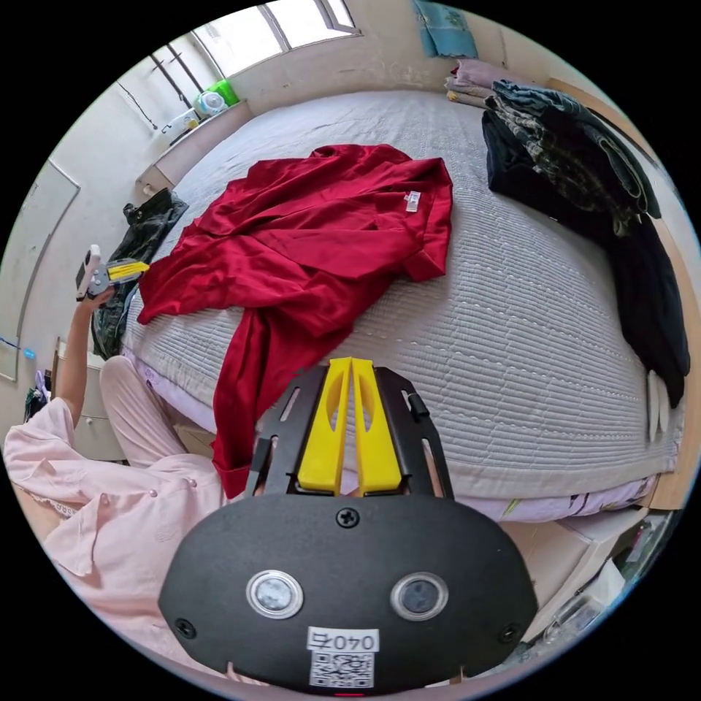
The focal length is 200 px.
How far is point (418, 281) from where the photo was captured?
9.75 inches

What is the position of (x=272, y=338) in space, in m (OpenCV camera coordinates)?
(-0.107, -0.026, 0.263)

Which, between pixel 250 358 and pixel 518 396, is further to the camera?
pixel 250 358

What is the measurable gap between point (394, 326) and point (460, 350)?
0.274 ft

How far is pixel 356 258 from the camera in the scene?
0.25 meters

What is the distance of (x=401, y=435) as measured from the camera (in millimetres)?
73

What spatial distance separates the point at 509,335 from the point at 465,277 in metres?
0.10

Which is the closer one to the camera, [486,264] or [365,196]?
[486,264]

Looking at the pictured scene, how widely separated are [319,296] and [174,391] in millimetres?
342

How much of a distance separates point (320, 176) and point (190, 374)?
0.47 metres

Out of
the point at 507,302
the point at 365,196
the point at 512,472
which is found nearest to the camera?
the point at 512,472

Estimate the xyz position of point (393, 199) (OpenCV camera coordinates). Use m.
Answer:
(0.069, -0.261, 0.276)

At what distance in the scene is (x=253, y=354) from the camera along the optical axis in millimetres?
260

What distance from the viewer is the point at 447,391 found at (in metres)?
0.21

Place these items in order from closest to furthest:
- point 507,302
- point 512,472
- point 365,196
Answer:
point 512,472
point 507,302
point 365,196

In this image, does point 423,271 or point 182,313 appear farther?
point 182,313

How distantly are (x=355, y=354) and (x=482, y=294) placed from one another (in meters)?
0.18

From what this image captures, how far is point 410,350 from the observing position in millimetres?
231

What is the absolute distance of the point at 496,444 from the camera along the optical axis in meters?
0.19

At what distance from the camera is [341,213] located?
0.30 m

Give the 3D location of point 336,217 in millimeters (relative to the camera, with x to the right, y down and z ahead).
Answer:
(-25, -238, 300)

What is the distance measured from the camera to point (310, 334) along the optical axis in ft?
0.83

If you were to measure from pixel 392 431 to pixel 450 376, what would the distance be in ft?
0.56
